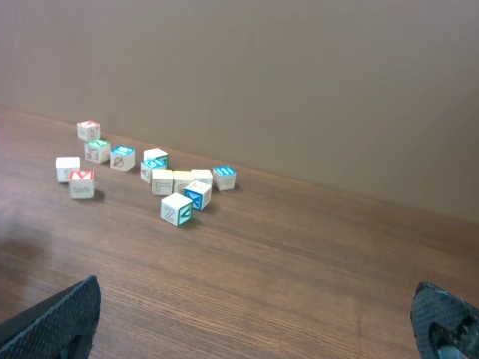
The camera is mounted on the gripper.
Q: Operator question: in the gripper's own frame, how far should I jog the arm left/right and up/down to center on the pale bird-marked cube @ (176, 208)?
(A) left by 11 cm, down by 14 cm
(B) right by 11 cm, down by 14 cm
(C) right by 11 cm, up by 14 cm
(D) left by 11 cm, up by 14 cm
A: A
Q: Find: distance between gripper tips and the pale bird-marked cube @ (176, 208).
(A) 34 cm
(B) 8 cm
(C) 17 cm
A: A
